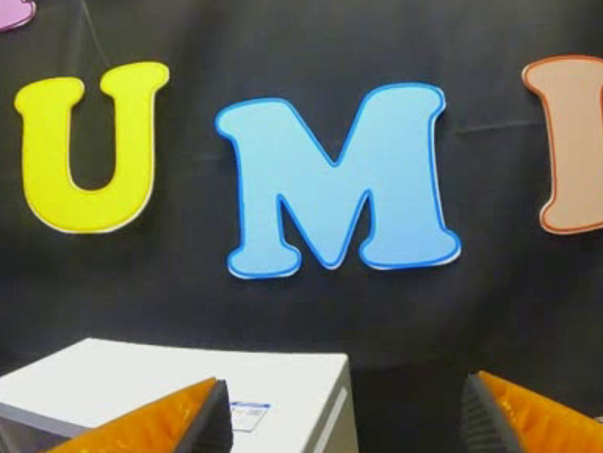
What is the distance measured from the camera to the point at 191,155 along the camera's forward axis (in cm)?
76.7

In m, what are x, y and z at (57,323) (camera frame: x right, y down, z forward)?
(-0.444, 0.209, 0.819)

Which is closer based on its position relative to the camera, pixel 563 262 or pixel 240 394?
pixel 240 394

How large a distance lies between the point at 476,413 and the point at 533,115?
0.658 m

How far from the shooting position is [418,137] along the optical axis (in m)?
0.703

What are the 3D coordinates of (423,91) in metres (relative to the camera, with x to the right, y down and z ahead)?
(0.180, -0.225, 0.699)

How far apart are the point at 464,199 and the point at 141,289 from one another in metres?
0.534

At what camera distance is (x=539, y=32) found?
2.154 feet

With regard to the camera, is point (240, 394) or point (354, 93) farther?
point (354, 93)

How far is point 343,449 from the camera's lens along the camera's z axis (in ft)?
1.740

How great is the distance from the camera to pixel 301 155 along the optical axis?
736 millimetres

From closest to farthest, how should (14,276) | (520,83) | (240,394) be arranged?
(240,394) → (520,83) → (14,276)

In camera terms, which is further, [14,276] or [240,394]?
[14,276]

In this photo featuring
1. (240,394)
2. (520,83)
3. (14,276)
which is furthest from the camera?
(14,276)

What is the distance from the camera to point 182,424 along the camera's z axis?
12.6 centimetres

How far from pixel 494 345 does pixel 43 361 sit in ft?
2.115

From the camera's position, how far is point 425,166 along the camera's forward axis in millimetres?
703

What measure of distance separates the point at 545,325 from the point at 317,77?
0.557 metres

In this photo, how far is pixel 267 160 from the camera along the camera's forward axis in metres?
0.746

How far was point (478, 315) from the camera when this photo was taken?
70.4 cm

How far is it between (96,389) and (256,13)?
0.661m

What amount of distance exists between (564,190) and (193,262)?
582 mm

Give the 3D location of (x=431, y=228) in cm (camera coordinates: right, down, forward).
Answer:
(18.7, 0.5, 70.6)
